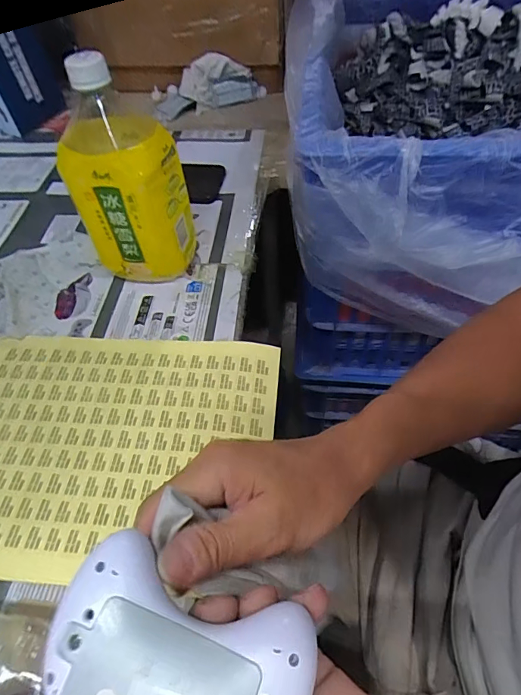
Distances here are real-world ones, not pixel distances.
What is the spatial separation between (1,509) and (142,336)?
0.184 metres

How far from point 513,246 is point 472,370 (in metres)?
0.254

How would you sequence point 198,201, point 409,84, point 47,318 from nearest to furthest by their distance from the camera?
point 47,318, point 198,201, point 409,84

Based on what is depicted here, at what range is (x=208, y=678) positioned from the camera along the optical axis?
0.173m

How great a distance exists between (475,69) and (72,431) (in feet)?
3.224

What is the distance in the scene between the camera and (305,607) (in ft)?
0.653

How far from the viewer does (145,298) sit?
0.460 metres

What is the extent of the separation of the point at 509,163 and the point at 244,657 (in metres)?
0.454

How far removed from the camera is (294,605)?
19.9 cm

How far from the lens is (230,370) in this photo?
39.3 centimetres

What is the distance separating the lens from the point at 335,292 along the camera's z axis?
0.597 meters

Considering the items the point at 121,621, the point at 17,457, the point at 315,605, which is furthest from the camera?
the point at 17,457

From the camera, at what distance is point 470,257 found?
472mm

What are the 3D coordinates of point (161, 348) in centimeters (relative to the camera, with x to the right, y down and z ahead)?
(-9.4, 0.1, 41.4)

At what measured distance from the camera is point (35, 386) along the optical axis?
15.55 inches

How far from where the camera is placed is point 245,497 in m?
0.241

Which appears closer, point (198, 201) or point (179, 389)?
point (179, 389)

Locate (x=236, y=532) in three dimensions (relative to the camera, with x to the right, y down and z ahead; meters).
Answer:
(-0.012, 0.096, 0.226)

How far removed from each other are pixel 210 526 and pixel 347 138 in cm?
38.1

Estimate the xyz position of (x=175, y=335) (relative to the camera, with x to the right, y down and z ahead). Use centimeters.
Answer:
(-8.3, -1.1, 42.7)

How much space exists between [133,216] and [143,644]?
0.332 meters

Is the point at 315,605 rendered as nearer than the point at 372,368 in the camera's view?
Yes

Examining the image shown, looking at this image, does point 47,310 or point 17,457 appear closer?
point 17,457
